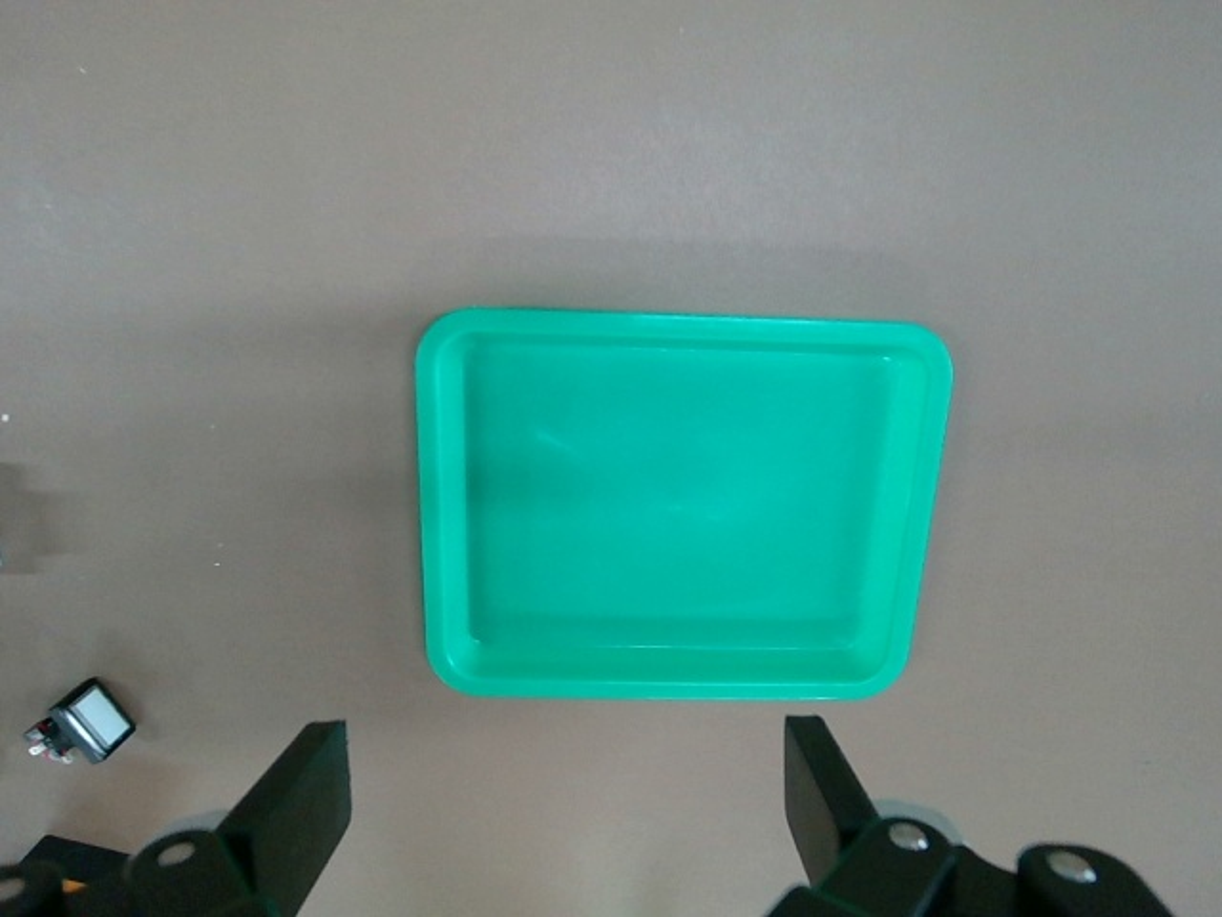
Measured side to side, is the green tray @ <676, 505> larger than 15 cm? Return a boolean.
true

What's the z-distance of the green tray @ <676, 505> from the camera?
I'd say 50.4 cm.

